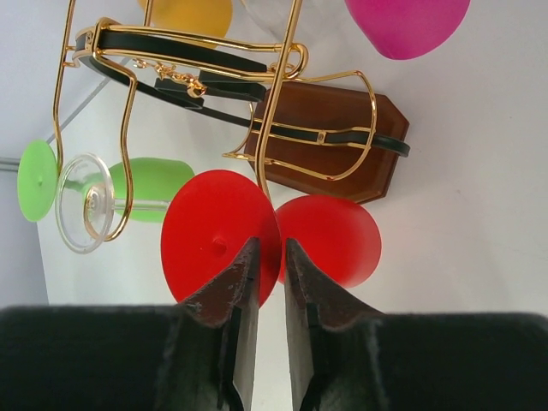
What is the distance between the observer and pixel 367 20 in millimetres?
257

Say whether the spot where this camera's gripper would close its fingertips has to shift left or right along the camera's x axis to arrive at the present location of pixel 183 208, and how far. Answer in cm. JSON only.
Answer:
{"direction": "left", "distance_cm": 4.6}

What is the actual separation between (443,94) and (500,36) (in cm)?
7.4

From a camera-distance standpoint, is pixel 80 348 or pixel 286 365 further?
pixel 286 365

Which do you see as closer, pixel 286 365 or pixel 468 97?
pixel 468 97

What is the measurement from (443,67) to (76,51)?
35.4 centimetres

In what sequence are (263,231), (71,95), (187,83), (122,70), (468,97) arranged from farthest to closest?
1. (71,95)
2. (468,97)
3. (187,83)
4. (122,70)
5. (263,231)

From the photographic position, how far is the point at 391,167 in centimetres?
38.5

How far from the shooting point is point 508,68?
335 mm

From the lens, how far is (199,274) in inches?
6.61

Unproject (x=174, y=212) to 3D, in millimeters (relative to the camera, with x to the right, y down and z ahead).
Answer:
(-53, 4, 173)

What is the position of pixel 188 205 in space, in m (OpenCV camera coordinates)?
(-0.045, 0.000, 0.169)

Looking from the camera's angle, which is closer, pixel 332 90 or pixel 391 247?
pixel 391 247

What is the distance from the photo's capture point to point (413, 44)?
0.255 m

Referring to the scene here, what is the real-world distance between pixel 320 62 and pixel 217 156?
0.211 m

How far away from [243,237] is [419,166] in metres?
0.288

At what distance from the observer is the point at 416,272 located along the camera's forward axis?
0.374 meters

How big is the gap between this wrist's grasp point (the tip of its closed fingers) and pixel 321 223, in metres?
0.085

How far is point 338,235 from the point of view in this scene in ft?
0.747

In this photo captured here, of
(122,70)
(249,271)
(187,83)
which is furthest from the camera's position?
(187,83)

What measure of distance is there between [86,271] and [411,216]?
26.83 inches

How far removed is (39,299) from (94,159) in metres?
0.864

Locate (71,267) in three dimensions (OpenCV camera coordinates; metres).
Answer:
(-0.473, 0.143, 0.765)

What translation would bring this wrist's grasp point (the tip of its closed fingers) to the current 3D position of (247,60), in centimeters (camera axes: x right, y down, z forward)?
(-1.5, -9.8, 3.8)

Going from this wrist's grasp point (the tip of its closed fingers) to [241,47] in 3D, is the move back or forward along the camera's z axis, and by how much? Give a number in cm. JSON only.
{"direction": "forward", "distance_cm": 3.0}

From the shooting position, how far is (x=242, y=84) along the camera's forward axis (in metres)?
0.228

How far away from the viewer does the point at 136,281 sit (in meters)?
0.636
